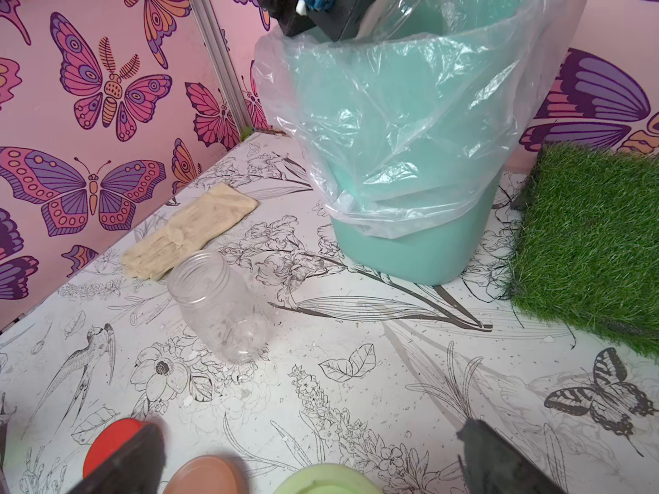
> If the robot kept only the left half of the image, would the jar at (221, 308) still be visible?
yes
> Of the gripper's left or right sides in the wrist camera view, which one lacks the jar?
right
